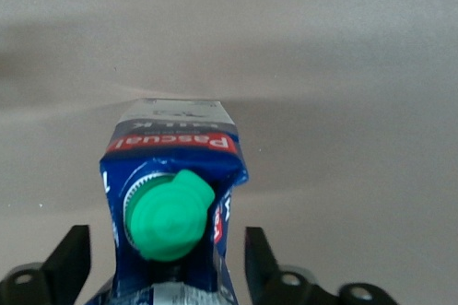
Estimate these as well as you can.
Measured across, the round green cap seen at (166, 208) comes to 30 millimeters.
